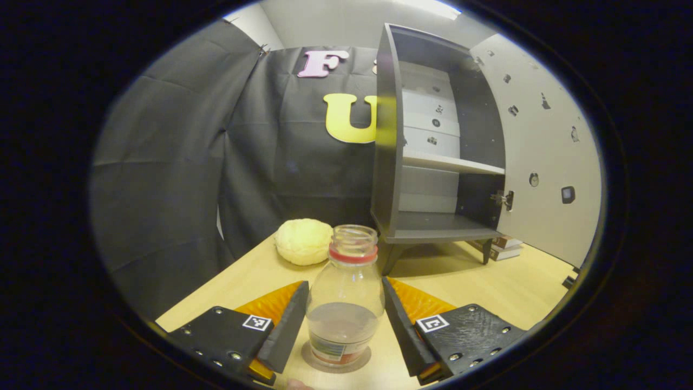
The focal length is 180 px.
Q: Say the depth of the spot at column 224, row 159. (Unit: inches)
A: 27.0
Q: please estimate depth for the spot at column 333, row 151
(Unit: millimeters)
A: 746
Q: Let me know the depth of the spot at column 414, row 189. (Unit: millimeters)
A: 618
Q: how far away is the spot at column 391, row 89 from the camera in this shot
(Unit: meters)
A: 0.356
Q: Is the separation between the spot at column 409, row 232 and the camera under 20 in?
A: Yes
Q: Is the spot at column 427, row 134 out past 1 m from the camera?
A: No
